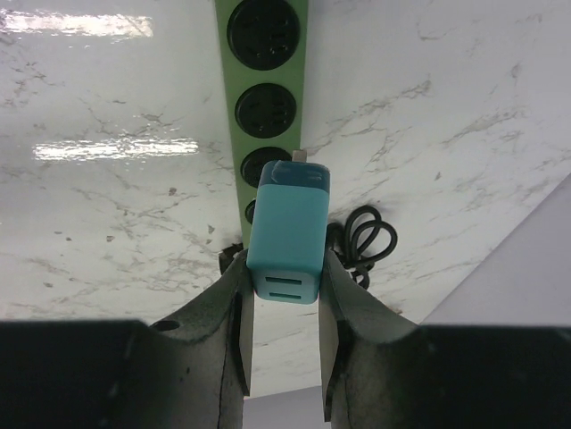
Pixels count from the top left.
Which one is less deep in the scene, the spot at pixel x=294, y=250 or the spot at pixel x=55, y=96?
The spot at pixel x=294, y=250.

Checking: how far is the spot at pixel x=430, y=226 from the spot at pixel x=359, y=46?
Just about 258 mm.

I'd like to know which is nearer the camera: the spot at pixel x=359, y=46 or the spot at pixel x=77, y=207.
That would be the spot at pixel x=359, y=46.

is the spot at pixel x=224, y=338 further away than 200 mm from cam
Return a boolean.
False

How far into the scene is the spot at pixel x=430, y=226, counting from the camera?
The camera is 415 mm from the spot at pixel x=430, y=226.

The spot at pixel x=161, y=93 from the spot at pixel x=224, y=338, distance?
Roughly 194 mm.

